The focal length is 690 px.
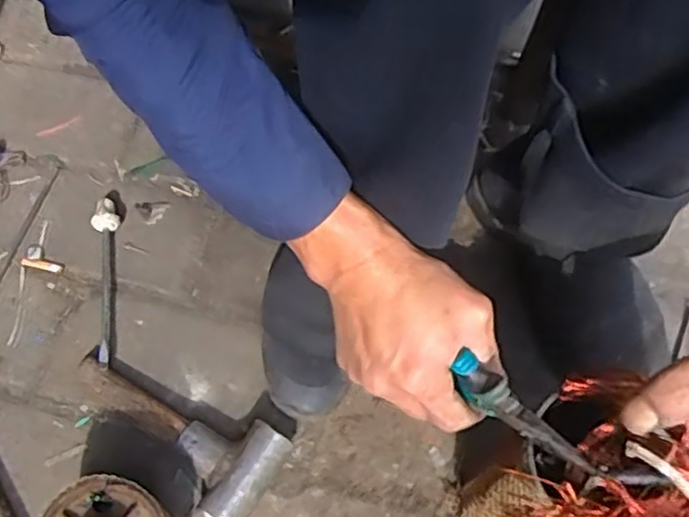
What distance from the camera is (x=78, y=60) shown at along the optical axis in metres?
0.77

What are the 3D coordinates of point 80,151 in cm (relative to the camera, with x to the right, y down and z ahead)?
(-28.8, -11.6, 71.3)

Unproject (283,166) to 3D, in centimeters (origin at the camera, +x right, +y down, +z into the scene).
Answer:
(-3.8, -5.2, 40.1)

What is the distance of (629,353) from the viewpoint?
603 mm

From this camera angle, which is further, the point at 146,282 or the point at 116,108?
the point at 116,108

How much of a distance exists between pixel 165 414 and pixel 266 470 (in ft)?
0.33

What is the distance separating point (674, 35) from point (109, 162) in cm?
53.6

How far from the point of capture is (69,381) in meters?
0.58

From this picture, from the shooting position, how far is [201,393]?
59.5 centimetres

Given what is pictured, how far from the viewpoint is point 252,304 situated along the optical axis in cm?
64.6

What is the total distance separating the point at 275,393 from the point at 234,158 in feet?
0.83

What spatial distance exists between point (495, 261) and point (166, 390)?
0.33 m

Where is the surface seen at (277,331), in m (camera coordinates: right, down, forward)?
(-0.062, 0.065, 0.595)

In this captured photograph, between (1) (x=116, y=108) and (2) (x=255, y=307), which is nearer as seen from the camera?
(2) (x=255, y=307)

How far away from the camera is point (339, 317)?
1.481ft

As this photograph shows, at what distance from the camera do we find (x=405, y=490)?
0.58 metres

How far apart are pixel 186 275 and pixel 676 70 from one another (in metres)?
0.43

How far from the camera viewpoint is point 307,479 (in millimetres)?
574

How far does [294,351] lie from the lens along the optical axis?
1.926ft

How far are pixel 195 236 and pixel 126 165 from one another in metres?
0.12
